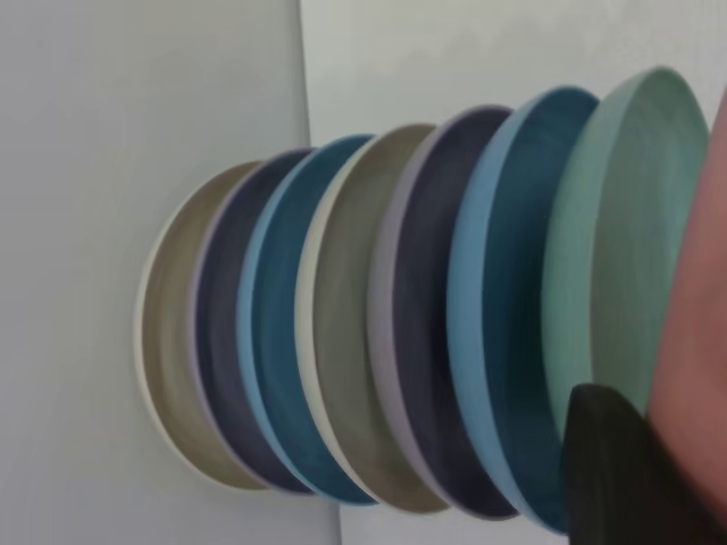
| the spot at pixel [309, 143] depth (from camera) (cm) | 54.4 |
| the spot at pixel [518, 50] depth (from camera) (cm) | 44.6 |
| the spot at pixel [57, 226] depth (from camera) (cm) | 38.7 |
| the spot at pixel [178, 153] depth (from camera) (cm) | 44.8 |
